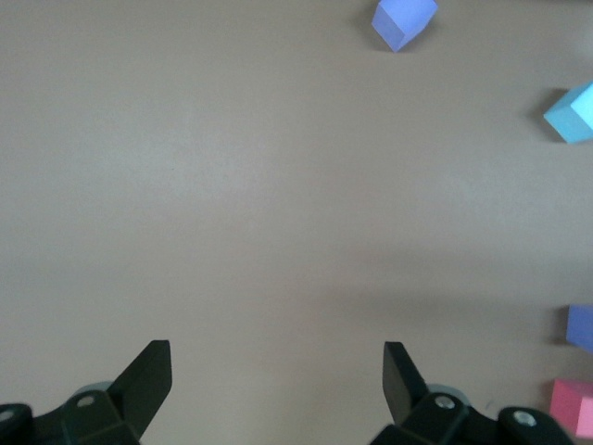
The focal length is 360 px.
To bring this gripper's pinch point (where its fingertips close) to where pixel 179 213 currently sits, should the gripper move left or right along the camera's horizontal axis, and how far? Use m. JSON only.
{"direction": "left", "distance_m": 0.185}

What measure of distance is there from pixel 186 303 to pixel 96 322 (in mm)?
156

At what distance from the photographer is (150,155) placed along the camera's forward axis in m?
0.578

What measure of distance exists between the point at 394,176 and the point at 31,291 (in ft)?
2.068

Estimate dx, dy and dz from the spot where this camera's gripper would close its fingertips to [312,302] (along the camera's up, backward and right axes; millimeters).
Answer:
(-63, -427, 32)

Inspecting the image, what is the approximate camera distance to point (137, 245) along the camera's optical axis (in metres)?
0.588

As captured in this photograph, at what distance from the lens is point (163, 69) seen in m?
0.569

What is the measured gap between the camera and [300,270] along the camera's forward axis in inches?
23.14

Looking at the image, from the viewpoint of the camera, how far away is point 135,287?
593mm

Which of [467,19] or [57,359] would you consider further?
[57,359]

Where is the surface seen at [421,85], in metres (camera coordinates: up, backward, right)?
(0.223, -0.566, 0.193)

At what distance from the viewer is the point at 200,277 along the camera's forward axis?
0.591 m

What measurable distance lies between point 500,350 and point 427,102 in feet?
1.400

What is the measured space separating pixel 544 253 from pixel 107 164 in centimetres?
72.8

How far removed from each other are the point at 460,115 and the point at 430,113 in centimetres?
4.8

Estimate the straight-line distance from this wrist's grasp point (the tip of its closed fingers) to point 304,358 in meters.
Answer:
0.461

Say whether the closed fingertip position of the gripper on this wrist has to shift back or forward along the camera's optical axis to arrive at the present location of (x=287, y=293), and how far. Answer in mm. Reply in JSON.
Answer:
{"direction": "forward", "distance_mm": 426}

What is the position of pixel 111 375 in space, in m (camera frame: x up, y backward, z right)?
(-0.251, -0.603, -0.318)

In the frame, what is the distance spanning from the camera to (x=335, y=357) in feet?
1.958

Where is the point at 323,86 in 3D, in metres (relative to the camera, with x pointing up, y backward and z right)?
(0.222, -0.568, 0.039)

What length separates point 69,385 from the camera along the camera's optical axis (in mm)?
604

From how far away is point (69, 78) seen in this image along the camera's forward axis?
22.52 inches
